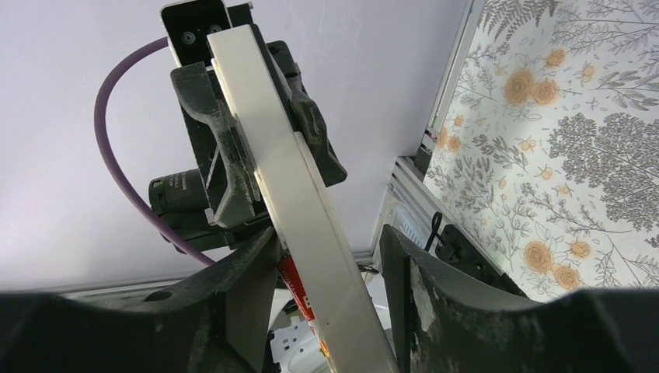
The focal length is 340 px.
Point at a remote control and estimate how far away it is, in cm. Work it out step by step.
Pixel: (304, 210)
Edges: (270, 216), (326, 194)
Span in the image = √((326 - 270)² + (216 - 194)²) = 60 px
Actual span ≈ 2.2 cm
Depth = focal length · actual span / span in the image = 340 · 2.2 / 60 = 12.5 cm
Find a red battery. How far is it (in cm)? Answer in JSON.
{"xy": [299, 289], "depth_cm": 13.1}
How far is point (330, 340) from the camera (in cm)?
11.6
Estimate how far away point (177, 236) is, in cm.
26.4
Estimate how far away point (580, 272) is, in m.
0.372
